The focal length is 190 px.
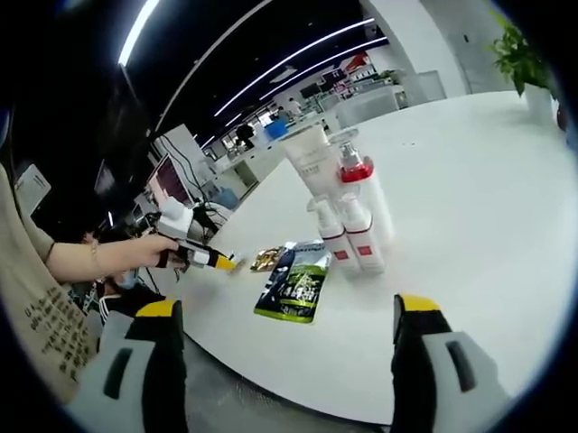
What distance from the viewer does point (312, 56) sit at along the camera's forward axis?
148.92 inches

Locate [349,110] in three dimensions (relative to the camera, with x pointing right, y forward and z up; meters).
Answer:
(0.400, 1.034, 0.675)

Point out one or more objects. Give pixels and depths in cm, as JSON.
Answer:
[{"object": "green sachet", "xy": [295, 284], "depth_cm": 27.9}, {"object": "white tube", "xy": [310, 158], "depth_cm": 21.6}, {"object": "red-collared bottle", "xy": [358, 180], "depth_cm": 19.2}]

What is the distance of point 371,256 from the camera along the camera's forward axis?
199mm

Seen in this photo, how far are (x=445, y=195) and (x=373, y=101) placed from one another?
0.97 meters

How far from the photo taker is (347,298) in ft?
0.71

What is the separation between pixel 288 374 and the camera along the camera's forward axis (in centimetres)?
16.4

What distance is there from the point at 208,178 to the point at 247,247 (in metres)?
3.76

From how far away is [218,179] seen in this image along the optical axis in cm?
358.1

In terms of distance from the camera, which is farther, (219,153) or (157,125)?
(219,153)

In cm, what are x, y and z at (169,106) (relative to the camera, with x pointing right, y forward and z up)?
(-239.1, 282.9, 221.3)

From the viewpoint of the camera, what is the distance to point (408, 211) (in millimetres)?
267

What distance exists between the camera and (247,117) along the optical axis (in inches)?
194.95

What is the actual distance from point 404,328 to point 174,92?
4.07 metres

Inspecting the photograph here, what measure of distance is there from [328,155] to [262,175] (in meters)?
3.00

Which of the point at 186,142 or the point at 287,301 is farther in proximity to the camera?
the point at 186,142

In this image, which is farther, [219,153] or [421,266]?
[219,153]

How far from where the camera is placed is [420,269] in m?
0.18
